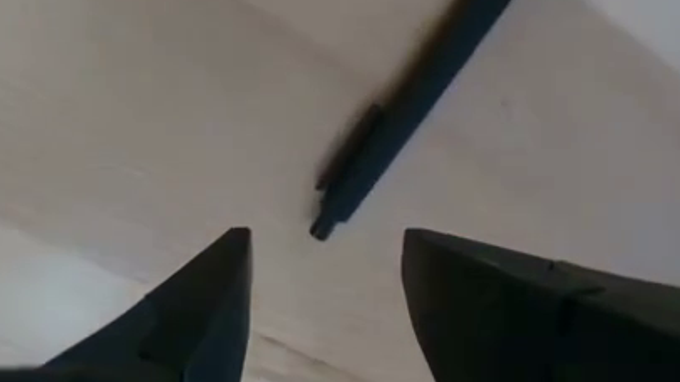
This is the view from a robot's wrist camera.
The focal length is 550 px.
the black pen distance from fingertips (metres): 0.070
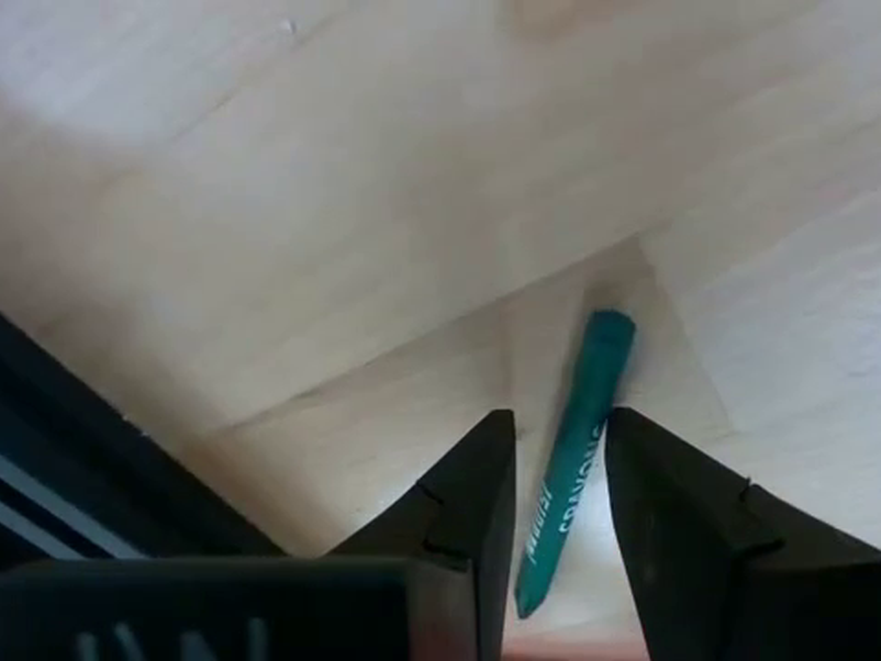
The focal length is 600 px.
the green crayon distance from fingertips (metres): 0.009
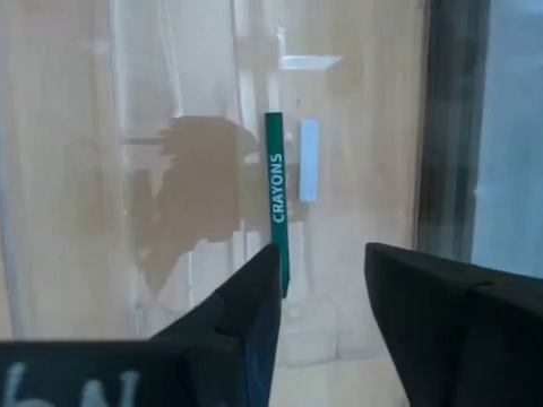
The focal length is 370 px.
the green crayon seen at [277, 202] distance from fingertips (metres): 0.079
